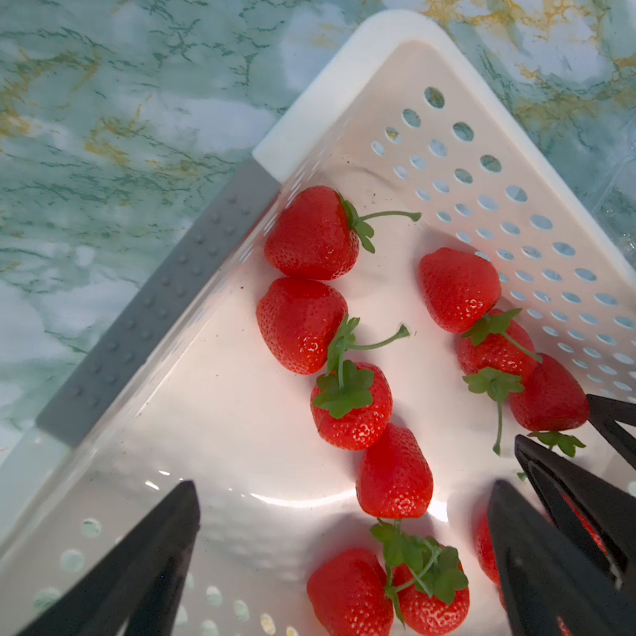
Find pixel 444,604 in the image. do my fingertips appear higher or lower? In the image, the fingertips appear higher than pixel 444,604.
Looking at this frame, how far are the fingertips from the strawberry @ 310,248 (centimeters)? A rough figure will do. I'd put it at 9cm.
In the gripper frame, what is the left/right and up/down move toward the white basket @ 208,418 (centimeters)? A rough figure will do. You'd move 6cm left and 4cm down.
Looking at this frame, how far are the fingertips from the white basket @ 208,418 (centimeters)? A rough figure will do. I'd put it at 10cm.
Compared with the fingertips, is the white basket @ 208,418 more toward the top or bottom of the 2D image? The white basket @ 208,418 is closer to the top edge than the fingertips.
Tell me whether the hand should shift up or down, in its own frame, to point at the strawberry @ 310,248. Shift up.
